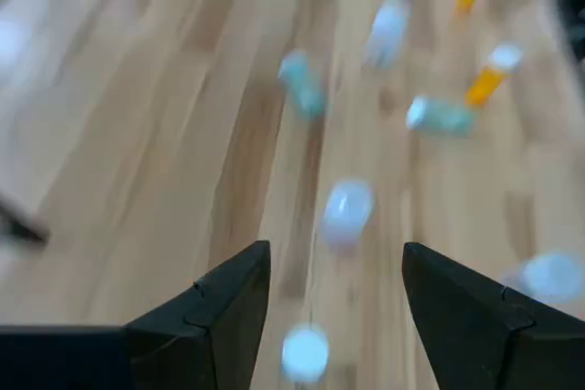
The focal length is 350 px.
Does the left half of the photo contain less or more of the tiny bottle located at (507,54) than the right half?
less
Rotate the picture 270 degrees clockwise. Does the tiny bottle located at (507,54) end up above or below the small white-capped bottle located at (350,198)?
above
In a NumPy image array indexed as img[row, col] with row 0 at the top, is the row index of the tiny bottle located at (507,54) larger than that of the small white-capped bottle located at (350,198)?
no
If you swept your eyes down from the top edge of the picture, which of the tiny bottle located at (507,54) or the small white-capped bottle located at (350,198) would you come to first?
the tiny bottle
